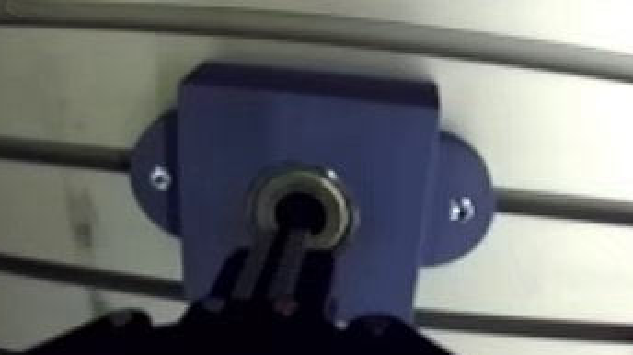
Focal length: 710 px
How far off is the point at x=85, y=6 from whoever took this picture? Measure in inches.
8.8 in
What depth would a depth sensor at the camera report for the point at x=628, y=30? Measure in inches.
7.8 in
Tell me the distance from the camera to the point at x=571, y=313. Measure in inches.
9.4 in
Please estimate how far the point at x=85, y=6 lies from the point at x=194, y=8. Measure in inches.
1.5 in
Checking: how far is the point at x=190, y=271 from the point at x=628, y=30? Measure in inches.
6.2 in
